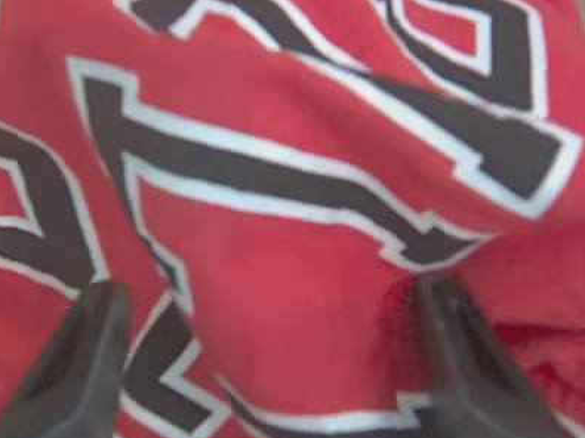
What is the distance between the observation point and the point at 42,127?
0.358 ft

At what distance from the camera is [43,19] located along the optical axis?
0.100 m

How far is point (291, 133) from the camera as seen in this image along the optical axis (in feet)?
0.293

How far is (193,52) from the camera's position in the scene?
91 mm

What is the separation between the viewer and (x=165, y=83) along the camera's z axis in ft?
0.301

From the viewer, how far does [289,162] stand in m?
0.089

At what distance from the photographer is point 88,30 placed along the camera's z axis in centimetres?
9.6

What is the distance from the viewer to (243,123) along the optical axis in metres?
0.089
